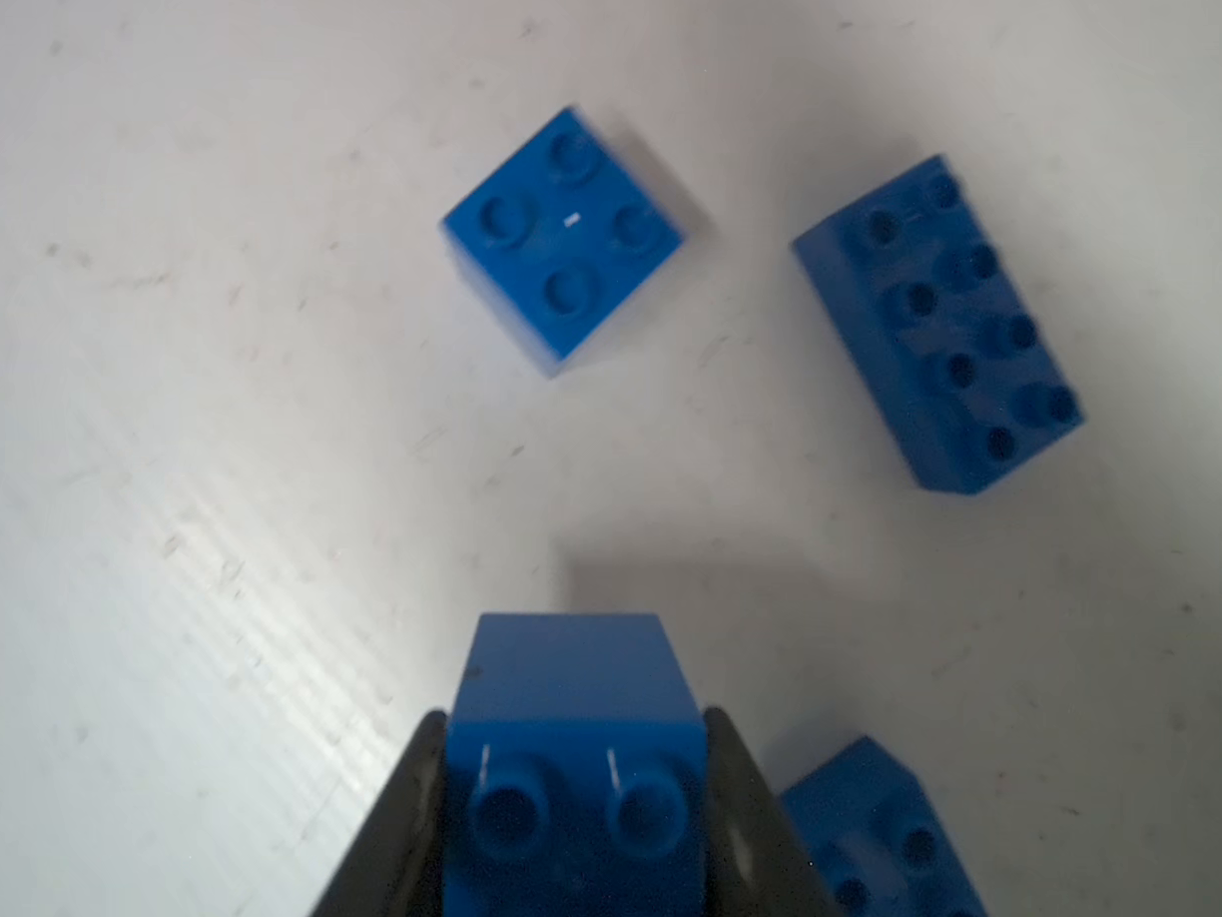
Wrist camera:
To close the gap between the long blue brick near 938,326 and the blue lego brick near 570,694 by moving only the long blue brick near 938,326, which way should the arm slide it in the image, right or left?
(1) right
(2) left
(2) left
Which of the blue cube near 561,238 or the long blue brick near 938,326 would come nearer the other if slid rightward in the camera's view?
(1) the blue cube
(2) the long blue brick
(1) the blue cube
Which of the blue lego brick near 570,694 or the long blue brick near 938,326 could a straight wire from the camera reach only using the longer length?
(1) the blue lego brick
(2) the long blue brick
(2) the long blue brick
